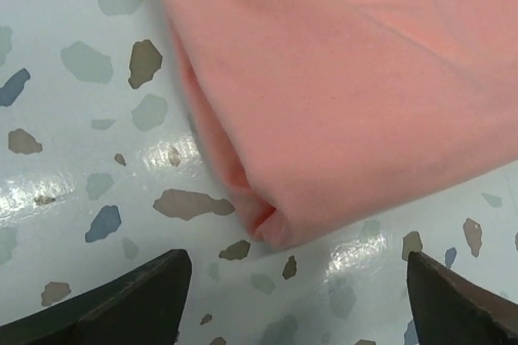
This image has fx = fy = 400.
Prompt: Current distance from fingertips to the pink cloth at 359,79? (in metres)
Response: Estimated at 0.075 metres.

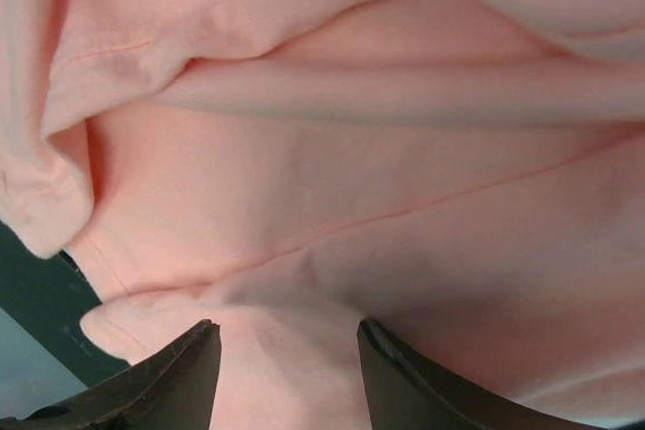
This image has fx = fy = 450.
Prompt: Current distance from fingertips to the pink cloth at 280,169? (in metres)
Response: Estimated at 0.052 metres.

